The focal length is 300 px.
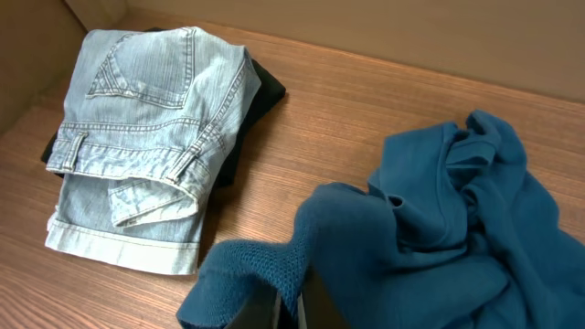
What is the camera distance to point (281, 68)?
1.660 ft

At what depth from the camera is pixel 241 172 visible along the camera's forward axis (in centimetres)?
41.2

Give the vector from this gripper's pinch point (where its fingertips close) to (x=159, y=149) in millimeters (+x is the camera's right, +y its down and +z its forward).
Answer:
(-148, -51, 235)

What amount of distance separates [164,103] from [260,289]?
354mm

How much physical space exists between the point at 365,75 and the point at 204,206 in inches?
12.92

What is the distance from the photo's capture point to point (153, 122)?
0.37 m

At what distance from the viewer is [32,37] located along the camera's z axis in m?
0.48

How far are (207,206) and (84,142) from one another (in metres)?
0.16

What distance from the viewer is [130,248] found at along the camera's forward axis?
0.35 m

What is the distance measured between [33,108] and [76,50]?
136mm

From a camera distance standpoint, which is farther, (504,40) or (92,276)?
(504,40)

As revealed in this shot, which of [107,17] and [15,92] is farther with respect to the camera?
[107,17]

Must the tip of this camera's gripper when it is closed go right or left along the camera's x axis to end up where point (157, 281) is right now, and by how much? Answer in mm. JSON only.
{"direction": "left", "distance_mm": 158}

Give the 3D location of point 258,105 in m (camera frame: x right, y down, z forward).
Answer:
(-0.051, -0.088, 0.438)

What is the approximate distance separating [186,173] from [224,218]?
9.4 centimetres

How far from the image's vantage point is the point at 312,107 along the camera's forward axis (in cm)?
46.1

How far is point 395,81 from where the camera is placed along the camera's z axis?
47.7cm

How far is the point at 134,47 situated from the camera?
0.37 metres

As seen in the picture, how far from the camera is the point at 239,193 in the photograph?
39.7 cm

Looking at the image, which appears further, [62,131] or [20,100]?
[20,100]

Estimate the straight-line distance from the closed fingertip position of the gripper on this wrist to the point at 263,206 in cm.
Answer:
29.4

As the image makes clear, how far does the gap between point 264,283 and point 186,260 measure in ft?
0.94

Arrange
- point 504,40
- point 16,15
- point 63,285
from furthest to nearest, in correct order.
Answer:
point 16,15 > point 504,40 > point 63,285

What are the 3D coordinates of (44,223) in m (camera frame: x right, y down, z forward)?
(-0.332, 0.078, 0.391)

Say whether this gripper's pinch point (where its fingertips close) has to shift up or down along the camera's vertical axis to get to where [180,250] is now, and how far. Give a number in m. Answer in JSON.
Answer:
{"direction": "down", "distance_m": 0.061}

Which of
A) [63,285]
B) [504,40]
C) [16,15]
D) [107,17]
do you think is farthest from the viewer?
[107,17]

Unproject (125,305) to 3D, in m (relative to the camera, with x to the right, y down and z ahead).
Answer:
(-0.191, 0.161, 0.336)
